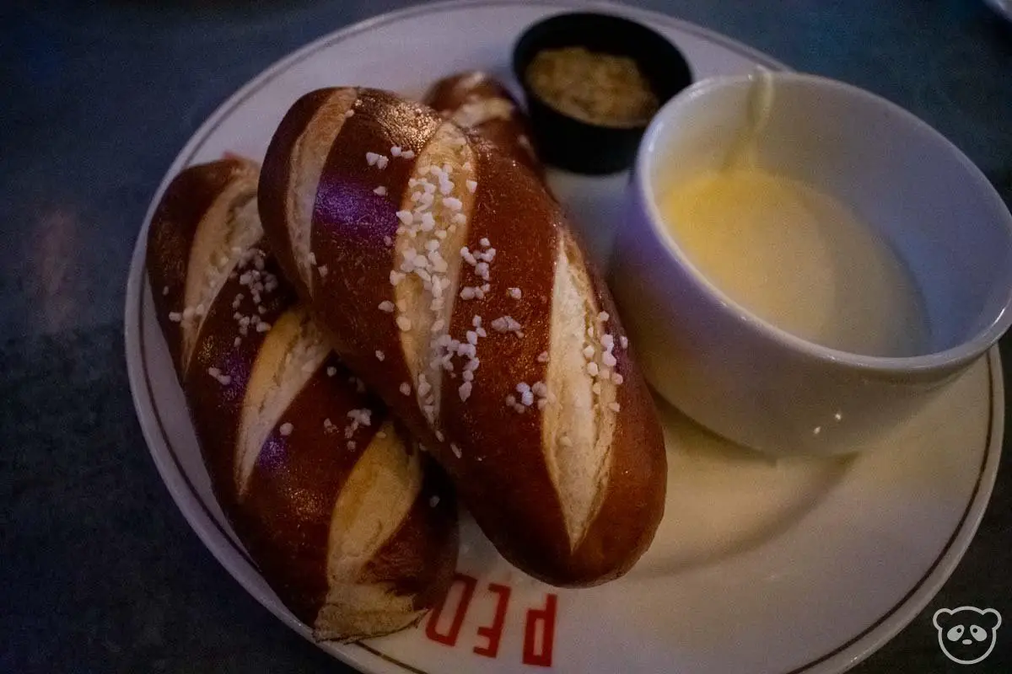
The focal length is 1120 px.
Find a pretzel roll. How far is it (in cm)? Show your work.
Position in the image: (470, 327)
Edge pixels: (308, 96), (636, 557)
Size in pixels = √((636 − 308)² + (557 − 96)²) = 566 px
Actual size ≈ 12.4 cm
Distance from the camera = focal length × actual size ÷ size in pixels = 1120 × 12.4 ÷ 566 = 24.5 cm
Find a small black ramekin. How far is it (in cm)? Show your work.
Position in the image: (580, 133)
Edge pixels: (557, 166), (628, 20)
Size in pixels = √((628 − 557)² + (166 − 20)²) = 162 px
Actual size ≈ 4.8 cm
Distance from the camera = focal length × actual size ÷ size in pixels = 1120 × 4.8 ÷ 162 = 33.2 cm
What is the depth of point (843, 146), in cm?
29.6
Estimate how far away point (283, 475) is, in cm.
24.3
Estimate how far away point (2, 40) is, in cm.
36.8
